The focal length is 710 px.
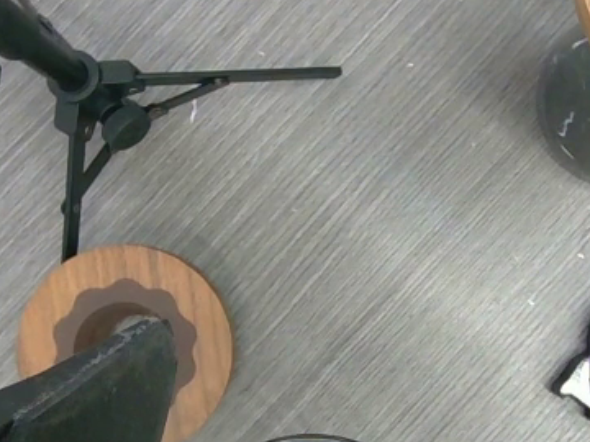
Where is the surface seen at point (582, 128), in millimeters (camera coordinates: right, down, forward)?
(143, -46, 337)

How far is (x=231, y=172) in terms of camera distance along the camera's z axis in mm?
376

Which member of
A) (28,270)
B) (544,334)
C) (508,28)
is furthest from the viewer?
(28,270)

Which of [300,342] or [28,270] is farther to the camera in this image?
[28,270]

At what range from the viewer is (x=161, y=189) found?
0.381m

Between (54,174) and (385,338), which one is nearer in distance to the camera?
(385,338)

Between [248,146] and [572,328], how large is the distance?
19.0cm

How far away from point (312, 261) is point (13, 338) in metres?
0.159

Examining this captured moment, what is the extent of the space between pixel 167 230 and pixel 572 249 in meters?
0.207

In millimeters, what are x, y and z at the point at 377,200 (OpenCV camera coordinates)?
(44, -10, 362)

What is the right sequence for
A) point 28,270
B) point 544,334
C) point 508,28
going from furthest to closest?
point 28,270 > point 508,28 > point 544,334

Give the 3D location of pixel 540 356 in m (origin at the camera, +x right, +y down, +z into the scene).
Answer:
(0.122, 0.067, 0.337)

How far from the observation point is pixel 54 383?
4.29 inches

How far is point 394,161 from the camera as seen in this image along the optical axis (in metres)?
0.363

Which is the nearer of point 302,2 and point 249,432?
point 249,432

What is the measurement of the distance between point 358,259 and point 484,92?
4.27 inches

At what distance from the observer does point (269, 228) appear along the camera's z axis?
36.9 cm

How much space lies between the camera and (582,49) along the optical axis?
35.0cm

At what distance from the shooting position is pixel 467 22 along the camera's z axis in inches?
14.45

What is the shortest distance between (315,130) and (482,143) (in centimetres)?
8.7

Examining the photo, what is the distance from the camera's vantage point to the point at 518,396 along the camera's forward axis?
1.103 feet

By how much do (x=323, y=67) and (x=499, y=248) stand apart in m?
0.128

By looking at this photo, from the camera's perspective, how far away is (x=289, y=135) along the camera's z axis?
14.72 inches
